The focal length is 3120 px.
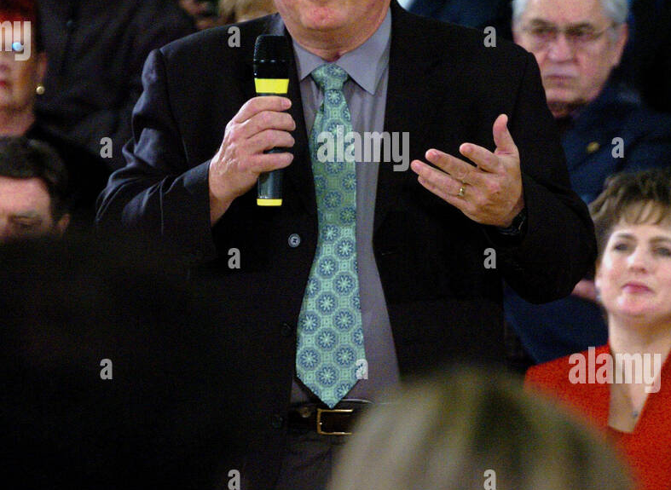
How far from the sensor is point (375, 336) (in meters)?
4.35

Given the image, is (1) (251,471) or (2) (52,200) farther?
(2) (52,200)

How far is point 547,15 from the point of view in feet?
23.7

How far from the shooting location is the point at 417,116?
14.6 feet

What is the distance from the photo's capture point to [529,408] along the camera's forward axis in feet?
6.82

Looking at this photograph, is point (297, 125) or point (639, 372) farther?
point (639, 372)

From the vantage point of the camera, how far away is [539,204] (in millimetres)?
4189

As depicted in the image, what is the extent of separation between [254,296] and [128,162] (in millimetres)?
418

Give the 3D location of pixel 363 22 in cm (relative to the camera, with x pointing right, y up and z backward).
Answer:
(4, 32, -450)

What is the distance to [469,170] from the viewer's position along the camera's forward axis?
4.11 metres

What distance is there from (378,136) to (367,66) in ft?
0.44

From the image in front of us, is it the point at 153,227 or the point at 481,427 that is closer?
the point at 481,427

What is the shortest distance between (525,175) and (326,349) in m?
0.37

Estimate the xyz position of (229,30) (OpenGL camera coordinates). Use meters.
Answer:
(-0.16, 0.32, -4.63)

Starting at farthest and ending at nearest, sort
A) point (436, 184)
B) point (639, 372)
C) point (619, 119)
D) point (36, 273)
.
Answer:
point (619, 119)
point (639, 372)
point (436, 184)
point (36, 273)

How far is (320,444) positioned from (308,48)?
0.60m

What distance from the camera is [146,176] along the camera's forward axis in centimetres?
448

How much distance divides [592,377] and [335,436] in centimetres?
170

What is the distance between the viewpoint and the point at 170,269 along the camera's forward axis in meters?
2.02

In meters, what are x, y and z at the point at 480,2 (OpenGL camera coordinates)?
(0.37, 0.61, -7.87)

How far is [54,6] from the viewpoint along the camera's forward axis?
27.3 ft

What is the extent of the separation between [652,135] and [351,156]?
262 cm

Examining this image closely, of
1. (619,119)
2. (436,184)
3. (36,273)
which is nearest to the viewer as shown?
(36,273)
